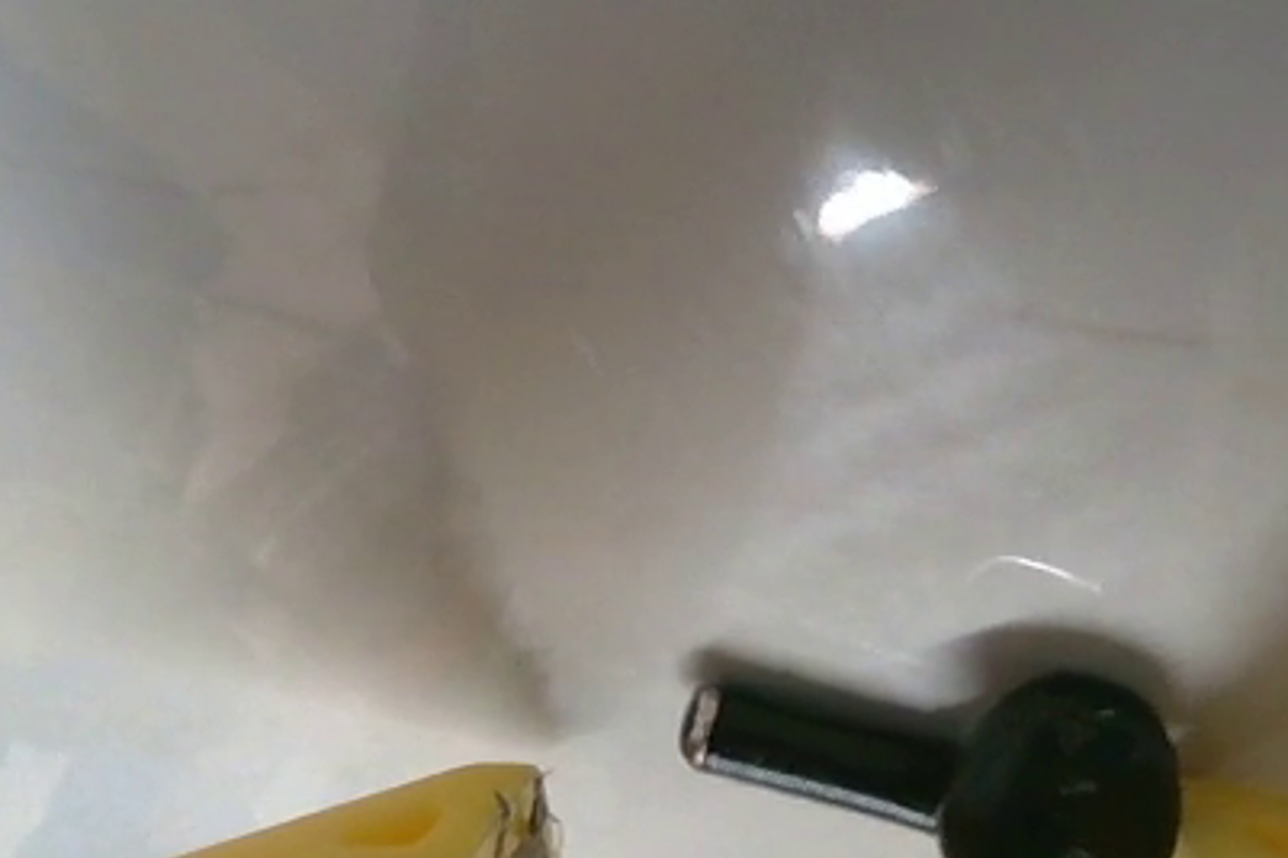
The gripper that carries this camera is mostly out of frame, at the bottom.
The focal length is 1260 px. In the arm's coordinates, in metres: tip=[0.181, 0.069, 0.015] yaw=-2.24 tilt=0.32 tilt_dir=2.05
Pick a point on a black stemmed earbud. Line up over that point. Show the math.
Black stemmed earbud: at (1055, 801)
Spot straight below the gripper: (850, 780)
Offset right in the image ≈ 0.014 m
Offset up in the image ≈ 0.016 m
Image right, in the arm's axes = (cos(yaw), sin(yaw)) = (cos(-2.24), sin(-2.24)) = (-0.620, -0.784)
Image up, in the arm's axes = (-sin(yaw), cos(yaw)) = (0.784, -0.620)
Move = offset right × image right + offset up × image up = 0.014 × (-0.620, -0.784) + 0.016 × (0.784, -0.620) = (0.004, -0.021) m
New position = tip + move = (0.181, 0.069) + (0.004, -0.021) = (0.185, 0.048) m
Length of the move = √(0.004² + (-0.021)²) = 0.021 m
Lined up already (within 0.02 m)? 0.021 ≥ 0.02, so no
